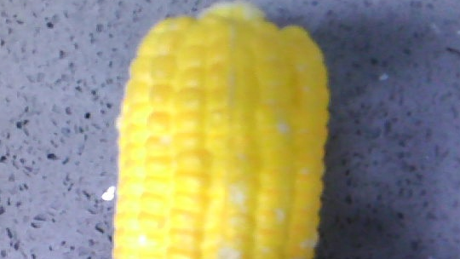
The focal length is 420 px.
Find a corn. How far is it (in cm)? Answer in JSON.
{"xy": [222, 121], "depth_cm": 8.3}
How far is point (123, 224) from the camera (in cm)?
9.1
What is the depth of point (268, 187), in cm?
8.3
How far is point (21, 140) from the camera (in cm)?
13.5
